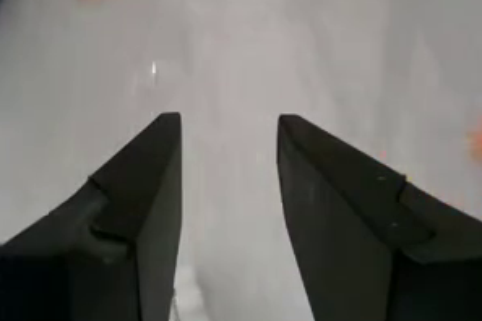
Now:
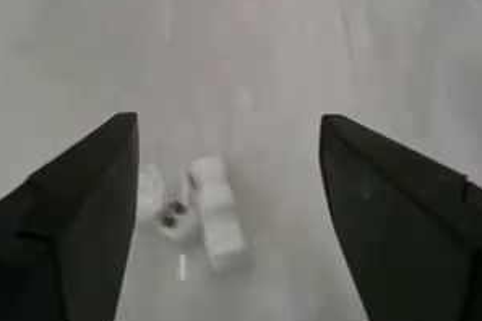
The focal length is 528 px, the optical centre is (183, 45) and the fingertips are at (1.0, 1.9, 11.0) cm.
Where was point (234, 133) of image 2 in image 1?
[202, 241]
